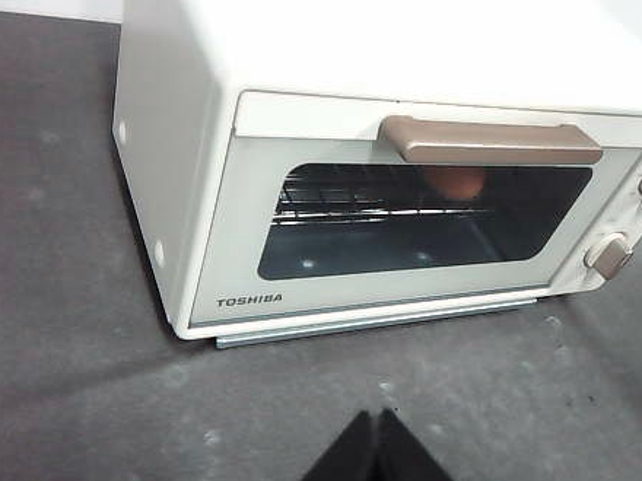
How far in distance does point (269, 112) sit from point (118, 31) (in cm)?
46.2

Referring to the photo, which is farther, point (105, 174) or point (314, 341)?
point (105, 174)

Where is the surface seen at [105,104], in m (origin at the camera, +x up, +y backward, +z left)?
(0.118, -0.602, 0.185)

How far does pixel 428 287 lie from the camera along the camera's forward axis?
18.24 inches

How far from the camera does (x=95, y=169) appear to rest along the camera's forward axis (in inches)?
21.06

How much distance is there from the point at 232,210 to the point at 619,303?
419 millimetres

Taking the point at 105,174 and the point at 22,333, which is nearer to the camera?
the point at 22,333

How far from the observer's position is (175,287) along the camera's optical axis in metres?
0.383

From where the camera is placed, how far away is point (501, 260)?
0.476 metres

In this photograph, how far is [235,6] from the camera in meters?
0.337

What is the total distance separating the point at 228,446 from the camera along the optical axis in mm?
385

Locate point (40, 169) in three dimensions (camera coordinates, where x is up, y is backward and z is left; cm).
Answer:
(5.2, -51.8, 20.8)

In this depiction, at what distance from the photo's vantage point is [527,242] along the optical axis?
0.485m

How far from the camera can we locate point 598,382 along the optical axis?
51.0 cm

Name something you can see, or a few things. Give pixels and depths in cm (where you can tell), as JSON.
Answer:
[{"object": "oven", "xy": [339, 37], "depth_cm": 34.5}, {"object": "egg", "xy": [454, 181]}]

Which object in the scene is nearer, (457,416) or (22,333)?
(22,333)

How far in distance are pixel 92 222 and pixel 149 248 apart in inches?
3.26

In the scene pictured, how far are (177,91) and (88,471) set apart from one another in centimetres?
20.3
